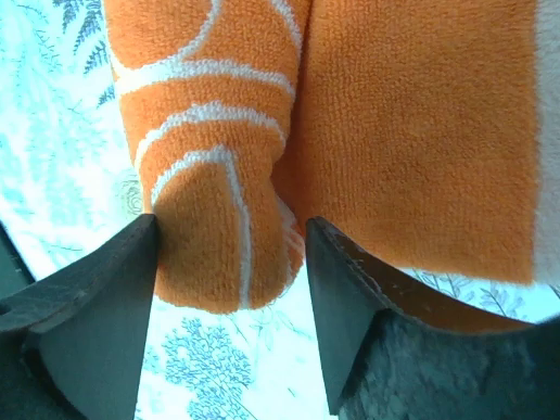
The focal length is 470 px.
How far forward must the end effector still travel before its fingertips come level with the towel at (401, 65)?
2.7 centimetres
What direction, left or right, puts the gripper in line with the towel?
right
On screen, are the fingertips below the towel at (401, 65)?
yes
